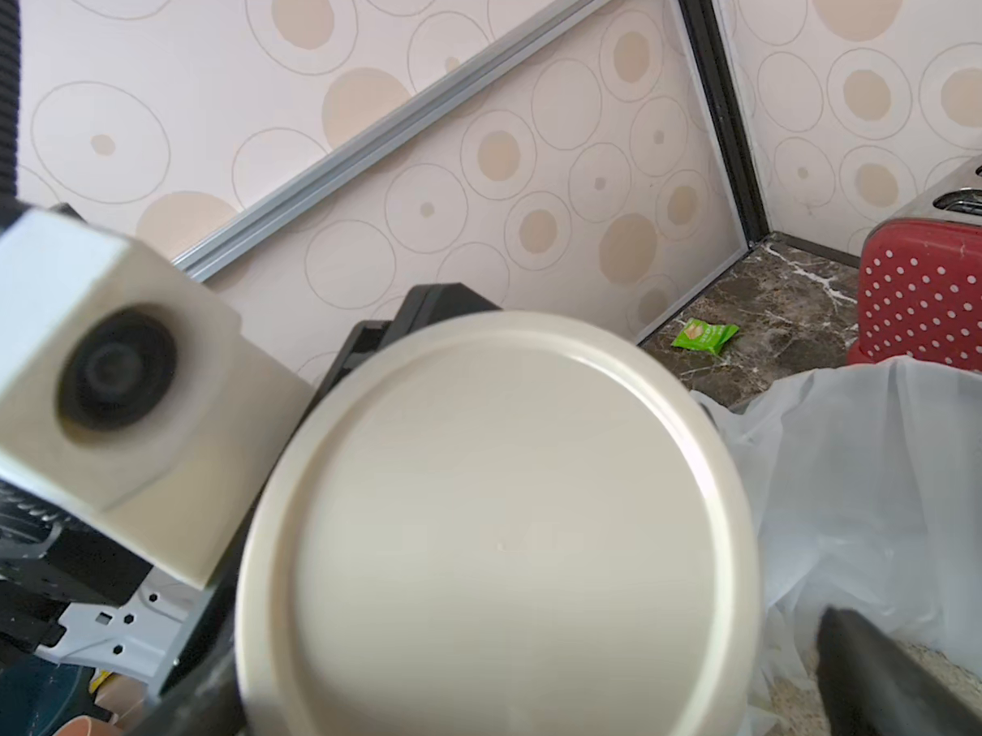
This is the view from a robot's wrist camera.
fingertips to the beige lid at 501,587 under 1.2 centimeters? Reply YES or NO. NO.
